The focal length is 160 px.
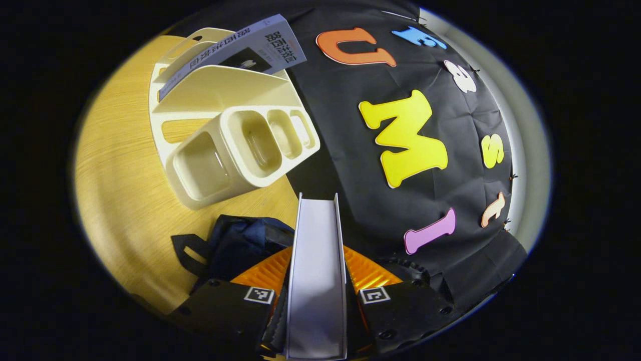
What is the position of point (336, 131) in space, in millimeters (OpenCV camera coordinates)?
(56, -191, 499)

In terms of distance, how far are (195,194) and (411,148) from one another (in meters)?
0.620

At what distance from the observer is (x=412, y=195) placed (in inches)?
21.39

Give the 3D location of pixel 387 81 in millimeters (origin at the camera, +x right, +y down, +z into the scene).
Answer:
(243, -408, 420)

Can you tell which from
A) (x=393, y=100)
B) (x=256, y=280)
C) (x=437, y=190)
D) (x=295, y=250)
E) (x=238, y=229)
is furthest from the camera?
(x=437, y=190)

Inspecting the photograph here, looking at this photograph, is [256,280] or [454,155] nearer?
[256,280]

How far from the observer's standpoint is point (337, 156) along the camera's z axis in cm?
53.0

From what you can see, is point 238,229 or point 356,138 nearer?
point 238,229

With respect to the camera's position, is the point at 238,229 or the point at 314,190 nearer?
the point at 238,229

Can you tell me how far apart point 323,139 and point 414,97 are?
0.394 meters

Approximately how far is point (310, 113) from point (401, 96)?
0.338 metres

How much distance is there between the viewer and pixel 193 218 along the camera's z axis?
185 millimetres

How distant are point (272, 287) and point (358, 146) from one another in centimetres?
51.1

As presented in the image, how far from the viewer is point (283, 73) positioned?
261mm

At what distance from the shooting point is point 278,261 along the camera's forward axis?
0.362ft

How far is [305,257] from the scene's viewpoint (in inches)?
4.39

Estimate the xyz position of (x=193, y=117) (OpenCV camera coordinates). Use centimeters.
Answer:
(-25.5, -15.0, 21.7)

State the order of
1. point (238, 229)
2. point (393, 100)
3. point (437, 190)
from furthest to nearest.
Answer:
point (437, 190)
point (393, 100)
point (238, 229)

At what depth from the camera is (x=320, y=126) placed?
496 millimetres

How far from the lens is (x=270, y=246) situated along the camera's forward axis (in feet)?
0.795

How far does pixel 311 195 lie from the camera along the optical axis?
58.1 cm

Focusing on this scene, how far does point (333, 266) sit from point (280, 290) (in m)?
0.047

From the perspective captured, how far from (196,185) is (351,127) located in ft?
1.558
